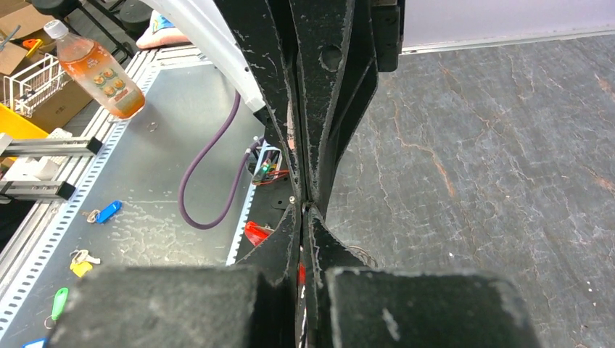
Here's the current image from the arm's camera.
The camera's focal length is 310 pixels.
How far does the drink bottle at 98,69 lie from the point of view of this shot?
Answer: Roughly 57.5 cm.
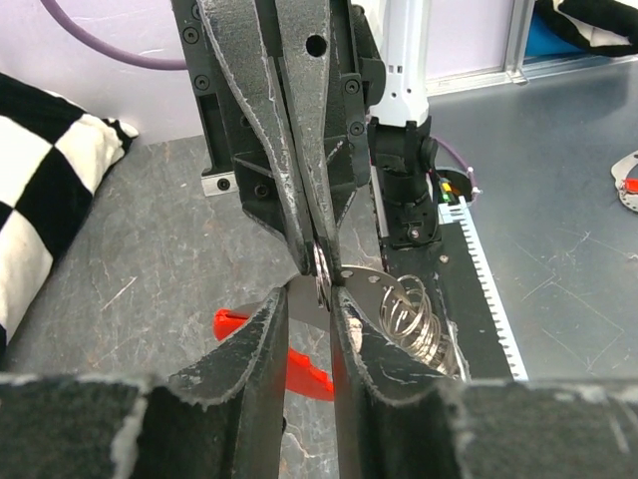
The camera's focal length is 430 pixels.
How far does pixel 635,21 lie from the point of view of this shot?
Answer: Roughly 70.0 cm.
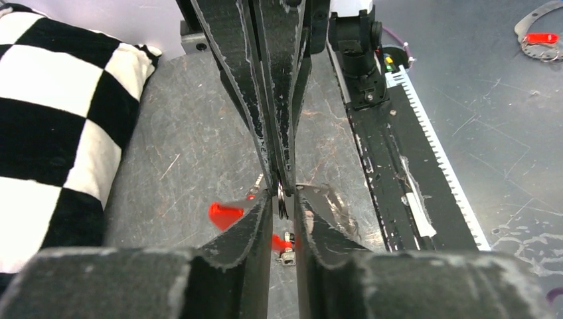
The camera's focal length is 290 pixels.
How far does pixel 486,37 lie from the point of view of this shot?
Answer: Roughly 55.0 cm.
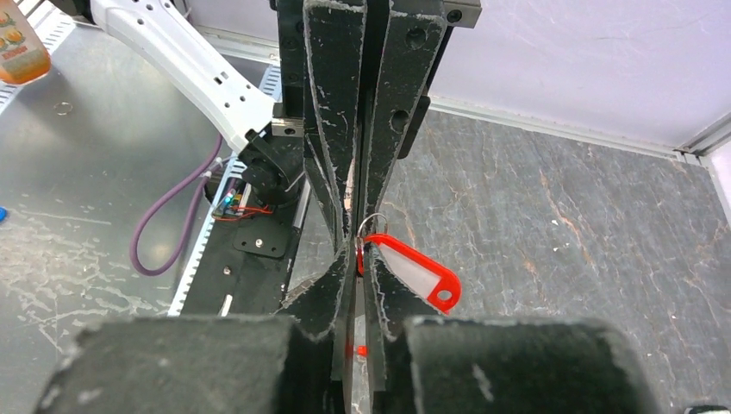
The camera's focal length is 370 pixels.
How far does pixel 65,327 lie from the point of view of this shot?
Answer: Roughly 42.0 cm.
